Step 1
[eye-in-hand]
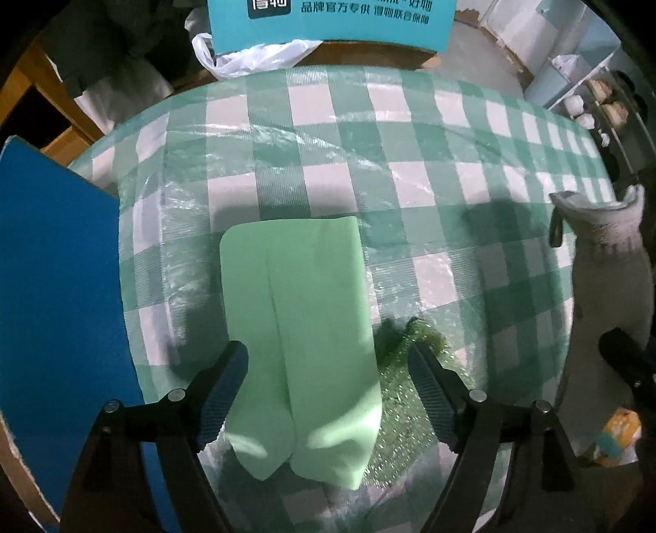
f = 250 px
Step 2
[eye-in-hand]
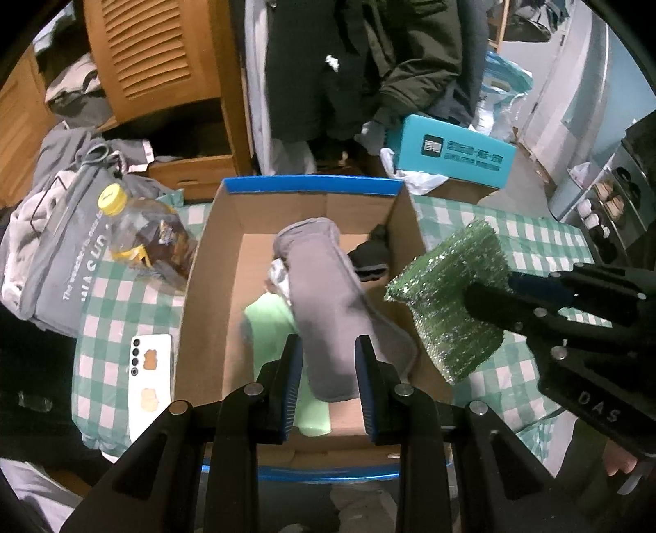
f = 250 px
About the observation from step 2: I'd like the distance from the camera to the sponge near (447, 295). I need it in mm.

127 millimetres

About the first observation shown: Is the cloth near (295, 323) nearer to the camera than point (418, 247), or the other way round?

the cloth near (295, 323)

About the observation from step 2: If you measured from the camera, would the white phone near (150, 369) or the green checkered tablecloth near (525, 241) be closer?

the white phone

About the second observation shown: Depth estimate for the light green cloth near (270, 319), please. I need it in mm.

257 millimetres

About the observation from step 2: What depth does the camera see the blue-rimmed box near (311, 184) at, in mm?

285 millimetres

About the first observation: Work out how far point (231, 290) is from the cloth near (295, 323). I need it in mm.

40 millimetres

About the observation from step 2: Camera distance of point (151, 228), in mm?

207 millimetres

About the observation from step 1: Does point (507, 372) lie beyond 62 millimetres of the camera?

yes

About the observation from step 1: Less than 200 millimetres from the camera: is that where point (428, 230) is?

yes

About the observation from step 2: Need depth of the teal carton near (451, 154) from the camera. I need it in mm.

492 millimetres

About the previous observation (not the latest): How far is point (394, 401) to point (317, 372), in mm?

52 millimetres

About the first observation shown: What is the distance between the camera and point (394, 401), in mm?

135 millimetres

